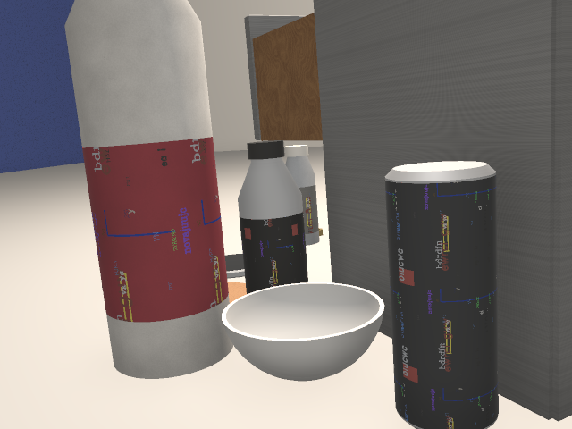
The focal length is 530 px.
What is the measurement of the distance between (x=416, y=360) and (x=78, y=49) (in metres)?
0.27

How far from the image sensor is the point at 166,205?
13.28 inches

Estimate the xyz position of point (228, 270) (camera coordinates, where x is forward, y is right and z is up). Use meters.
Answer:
(0.574, -0.062, -0.060)

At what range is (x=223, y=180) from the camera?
160.3 cm

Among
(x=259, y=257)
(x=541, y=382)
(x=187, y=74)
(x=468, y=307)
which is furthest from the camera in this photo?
(x=259, y=257)

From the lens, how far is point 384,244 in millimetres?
379

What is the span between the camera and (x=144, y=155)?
1.080 ft

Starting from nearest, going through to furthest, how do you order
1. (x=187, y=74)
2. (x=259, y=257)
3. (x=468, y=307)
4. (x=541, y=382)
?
1. (x=468, y=307)
2. (x=541, y=382)
3. (x=187, y=74)
4. (x=259, y=257)

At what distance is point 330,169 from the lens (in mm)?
430

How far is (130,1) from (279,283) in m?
0.23

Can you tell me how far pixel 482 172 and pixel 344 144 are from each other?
17.2 cm

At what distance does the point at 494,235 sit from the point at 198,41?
0.728 ft

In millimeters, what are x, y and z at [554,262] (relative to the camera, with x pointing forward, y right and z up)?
(261, 131, -23)

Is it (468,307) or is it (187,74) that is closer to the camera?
(468,307)

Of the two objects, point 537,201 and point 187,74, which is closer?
point 537,201

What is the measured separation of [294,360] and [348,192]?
15.2 centimetres

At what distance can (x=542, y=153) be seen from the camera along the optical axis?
0.834 feet

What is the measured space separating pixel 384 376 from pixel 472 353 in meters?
0.09

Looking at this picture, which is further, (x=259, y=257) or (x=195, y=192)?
(x=259, y=257)

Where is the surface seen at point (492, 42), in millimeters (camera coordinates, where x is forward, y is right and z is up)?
(271, 105, 87)

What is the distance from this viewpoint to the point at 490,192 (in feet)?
0.81

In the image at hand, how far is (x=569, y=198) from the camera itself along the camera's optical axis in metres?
0.26

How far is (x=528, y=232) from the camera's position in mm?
268
